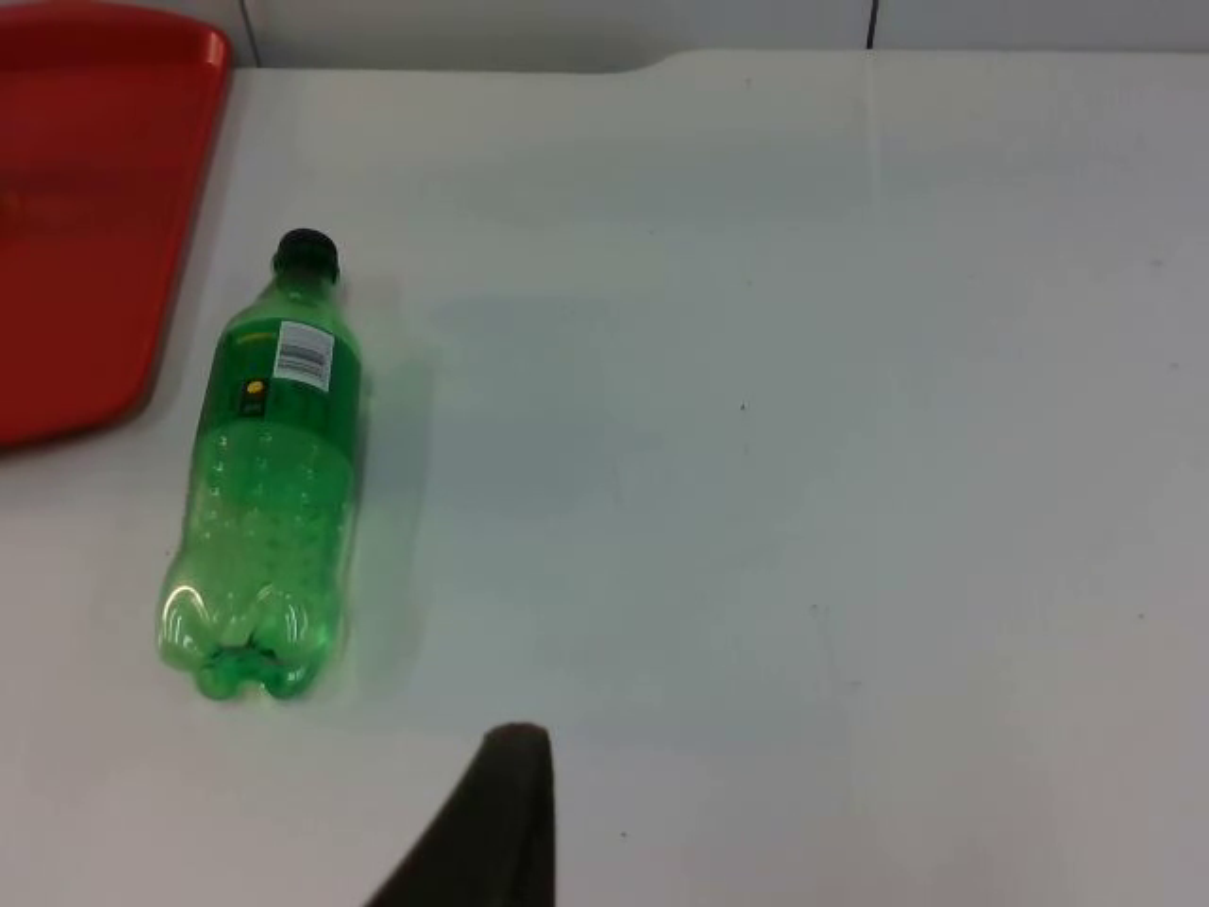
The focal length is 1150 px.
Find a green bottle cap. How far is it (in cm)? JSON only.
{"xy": [308, 250], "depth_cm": 56.1}
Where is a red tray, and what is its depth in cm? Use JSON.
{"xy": [110, 89], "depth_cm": 72.4}
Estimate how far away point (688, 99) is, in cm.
69.7
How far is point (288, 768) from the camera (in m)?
0.427
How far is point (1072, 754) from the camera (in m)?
0.417
